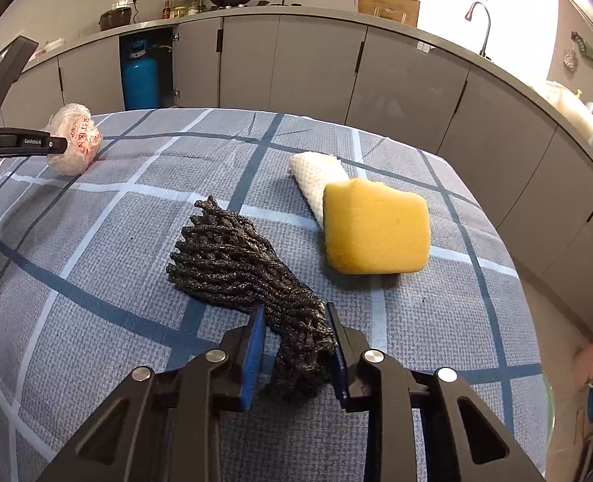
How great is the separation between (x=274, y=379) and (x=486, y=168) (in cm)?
110.6

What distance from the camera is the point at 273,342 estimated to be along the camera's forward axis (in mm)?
120

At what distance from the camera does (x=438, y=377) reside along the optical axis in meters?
0.061

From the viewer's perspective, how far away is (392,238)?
0.134 meters

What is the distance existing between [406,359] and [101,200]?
264 millimetres

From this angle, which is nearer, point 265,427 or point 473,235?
point 265,427

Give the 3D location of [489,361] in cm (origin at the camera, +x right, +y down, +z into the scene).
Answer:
(13.6, 8.3, 11.9)

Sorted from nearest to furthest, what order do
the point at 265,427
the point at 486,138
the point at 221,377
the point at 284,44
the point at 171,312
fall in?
1. the point at 221,377
2. the point at 265,427
3. the point at 171,312
4. the point at 486,138
5. the point at 284,44

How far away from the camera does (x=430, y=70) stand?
68.1 centimetres

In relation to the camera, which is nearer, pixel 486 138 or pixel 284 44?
pixel 486 138

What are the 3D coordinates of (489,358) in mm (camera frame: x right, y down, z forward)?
(138, 81, 121)

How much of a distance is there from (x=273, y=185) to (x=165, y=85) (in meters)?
1.875

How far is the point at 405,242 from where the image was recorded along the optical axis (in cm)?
13.8

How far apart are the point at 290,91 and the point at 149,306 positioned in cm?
122.5

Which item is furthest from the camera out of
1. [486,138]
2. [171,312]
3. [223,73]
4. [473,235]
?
[223,73]

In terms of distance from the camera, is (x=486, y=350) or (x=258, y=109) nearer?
(x=486, y=350)

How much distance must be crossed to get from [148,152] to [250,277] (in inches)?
8.18

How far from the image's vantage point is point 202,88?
1.302m

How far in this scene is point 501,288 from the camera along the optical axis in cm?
16.6

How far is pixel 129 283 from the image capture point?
12.7cm

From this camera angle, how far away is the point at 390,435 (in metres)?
0.043

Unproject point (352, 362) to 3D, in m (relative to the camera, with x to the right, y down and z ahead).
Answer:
(0.019, 0.041, 0.076)

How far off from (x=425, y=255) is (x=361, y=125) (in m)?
1.025
